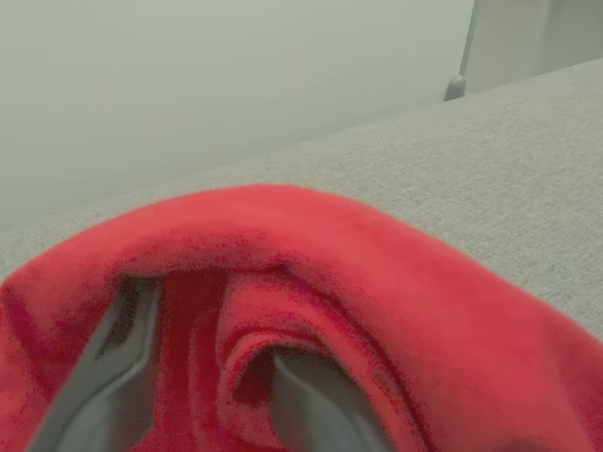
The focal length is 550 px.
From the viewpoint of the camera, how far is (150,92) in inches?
27.29

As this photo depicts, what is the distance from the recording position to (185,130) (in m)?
0.749

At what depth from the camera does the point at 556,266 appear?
0.324 m

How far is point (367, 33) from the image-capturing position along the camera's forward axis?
89.4cm

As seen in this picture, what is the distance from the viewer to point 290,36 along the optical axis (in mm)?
801

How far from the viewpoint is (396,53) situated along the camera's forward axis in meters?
0.952

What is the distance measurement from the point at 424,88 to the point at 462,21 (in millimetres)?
121

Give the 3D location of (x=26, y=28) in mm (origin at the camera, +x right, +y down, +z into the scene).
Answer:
(-296, -217, 567)

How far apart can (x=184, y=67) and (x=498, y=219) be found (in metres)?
0.483

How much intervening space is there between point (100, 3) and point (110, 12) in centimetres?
1.6

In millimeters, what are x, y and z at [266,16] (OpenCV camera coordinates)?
(-49, -280, 762)

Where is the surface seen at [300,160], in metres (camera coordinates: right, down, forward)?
(-0.002, -0.051, 0.437)

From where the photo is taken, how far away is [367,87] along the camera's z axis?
3.089ft

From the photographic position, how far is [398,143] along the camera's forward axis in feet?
1.516

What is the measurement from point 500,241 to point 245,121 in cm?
53.1

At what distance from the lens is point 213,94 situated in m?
0.756

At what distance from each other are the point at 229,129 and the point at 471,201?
482 mm
